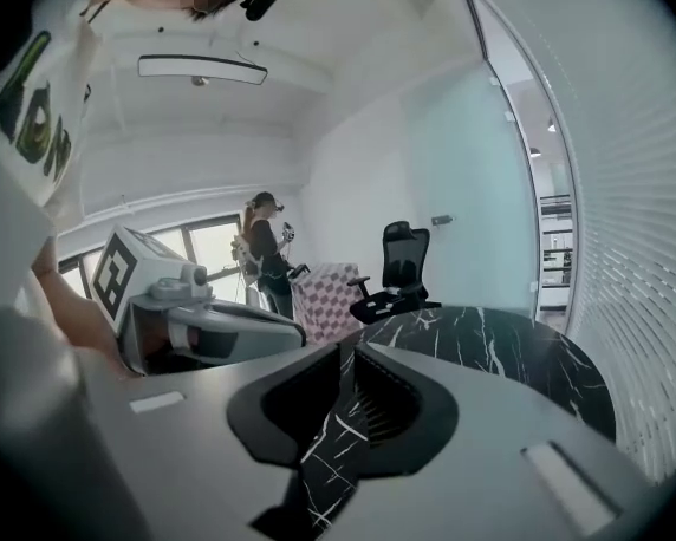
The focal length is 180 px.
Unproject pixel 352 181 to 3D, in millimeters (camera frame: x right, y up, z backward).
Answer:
(184, 1164, -2150)

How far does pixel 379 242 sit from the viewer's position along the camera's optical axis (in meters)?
2.113

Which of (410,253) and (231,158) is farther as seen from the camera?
(231,158)

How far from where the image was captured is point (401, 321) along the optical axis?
633 mm

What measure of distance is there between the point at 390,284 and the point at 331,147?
2091mm

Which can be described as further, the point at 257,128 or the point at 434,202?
the point at 257,128

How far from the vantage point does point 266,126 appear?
8.527ft

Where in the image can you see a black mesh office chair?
[401,267]

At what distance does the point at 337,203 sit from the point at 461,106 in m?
1.896

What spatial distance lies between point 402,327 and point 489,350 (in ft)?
0.956

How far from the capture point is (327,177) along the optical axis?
2461 millimetres

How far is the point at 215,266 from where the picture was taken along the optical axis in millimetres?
2693

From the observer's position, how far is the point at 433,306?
1.751m

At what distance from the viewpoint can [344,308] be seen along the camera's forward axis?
68.74 inches

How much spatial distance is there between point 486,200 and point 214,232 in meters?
3.654

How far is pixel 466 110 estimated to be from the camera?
97.0 cm

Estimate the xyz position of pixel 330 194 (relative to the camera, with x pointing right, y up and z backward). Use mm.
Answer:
(-124, 1135, -2515)

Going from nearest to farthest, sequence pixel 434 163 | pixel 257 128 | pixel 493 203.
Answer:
pixel 493 203 → pixel 434 163 → pixel 257 128
